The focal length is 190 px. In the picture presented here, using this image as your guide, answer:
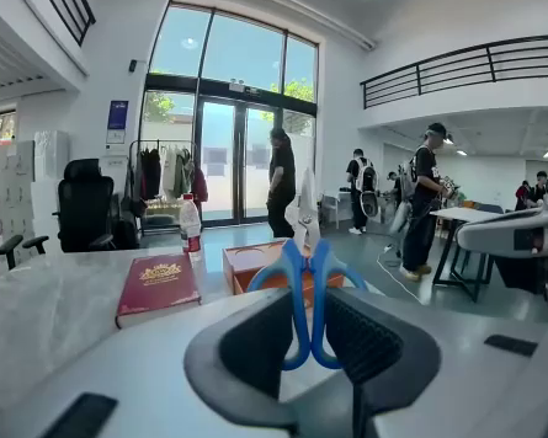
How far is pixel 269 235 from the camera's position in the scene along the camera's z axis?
317.5 centimetres

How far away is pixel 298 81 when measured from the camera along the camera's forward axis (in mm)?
3485

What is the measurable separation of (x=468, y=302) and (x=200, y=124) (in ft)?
14.096

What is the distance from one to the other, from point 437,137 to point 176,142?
3.618 metres

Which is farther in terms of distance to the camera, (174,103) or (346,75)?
(346,75)

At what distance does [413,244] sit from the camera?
1.551 metres

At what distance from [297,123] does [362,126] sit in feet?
5.729

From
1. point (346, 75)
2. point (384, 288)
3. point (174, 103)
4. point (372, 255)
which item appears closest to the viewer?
point (384, 288)

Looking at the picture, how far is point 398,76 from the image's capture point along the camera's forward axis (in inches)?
111.59

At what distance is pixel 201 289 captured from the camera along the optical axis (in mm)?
498

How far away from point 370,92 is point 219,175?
162.64 inches

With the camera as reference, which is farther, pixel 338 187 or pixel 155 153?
pixel 338 187

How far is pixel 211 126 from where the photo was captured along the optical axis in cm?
307.8

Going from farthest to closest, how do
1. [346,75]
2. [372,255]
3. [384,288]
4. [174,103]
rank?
[346,75]
[174,103]
[372,255]
[384,288]

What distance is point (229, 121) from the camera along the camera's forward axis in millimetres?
3182

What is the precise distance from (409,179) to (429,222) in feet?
1.582

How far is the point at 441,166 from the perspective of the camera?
15.494 feet

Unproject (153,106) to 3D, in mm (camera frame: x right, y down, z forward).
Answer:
(-2109, -1812, 2607)

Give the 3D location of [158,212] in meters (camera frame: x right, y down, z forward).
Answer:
(-2.009, -0.083, 3.062)

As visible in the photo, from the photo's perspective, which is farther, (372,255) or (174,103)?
(174,103)

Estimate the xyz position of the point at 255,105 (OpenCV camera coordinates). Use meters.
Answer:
(-0.425, -2.219, 3.282)

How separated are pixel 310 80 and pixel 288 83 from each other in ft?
2.118

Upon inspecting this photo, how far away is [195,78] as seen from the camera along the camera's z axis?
2.689 m
